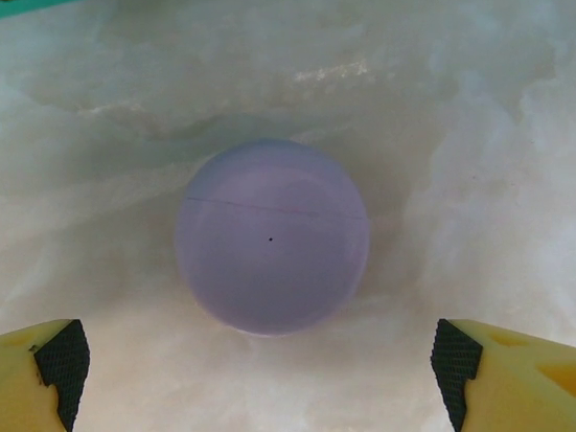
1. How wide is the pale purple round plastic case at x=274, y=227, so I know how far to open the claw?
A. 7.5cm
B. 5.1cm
B
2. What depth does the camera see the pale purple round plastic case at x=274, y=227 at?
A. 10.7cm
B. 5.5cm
A
